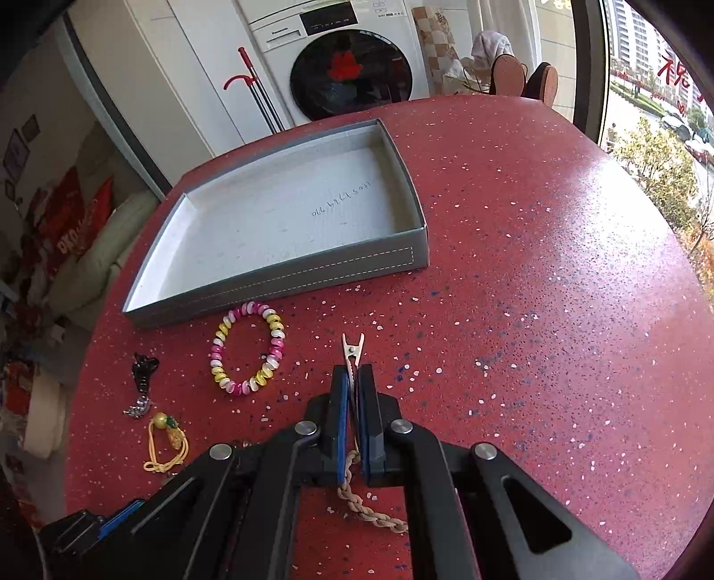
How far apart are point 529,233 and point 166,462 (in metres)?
0.333

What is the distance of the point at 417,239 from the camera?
0.158 metres

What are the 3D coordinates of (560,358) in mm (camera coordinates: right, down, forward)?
(123, 31, 123)

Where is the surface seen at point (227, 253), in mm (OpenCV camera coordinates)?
(-120, -51, 250)

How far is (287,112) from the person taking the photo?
95.0cm

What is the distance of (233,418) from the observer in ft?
0.530

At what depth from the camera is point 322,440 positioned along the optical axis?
80 millimetres

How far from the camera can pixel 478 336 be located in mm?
147

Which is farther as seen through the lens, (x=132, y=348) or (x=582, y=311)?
(x=132, y=348)

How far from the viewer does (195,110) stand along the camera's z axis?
0.695 metres

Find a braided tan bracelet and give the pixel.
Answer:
(371, 513)

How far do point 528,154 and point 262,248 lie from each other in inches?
11.91

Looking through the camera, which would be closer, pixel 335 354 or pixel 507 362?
pixel 507 362

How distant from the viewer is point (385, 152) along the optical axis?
0.889ft

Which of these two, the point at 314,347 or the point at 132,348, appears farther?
the point at 132,348

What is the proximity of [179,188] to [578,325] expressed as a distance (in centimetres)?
64.3

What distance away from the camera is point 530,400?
0.389 ft

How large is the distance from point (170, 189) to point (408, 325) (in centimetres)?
121.2

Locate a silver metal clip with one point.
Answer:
(353, 350)
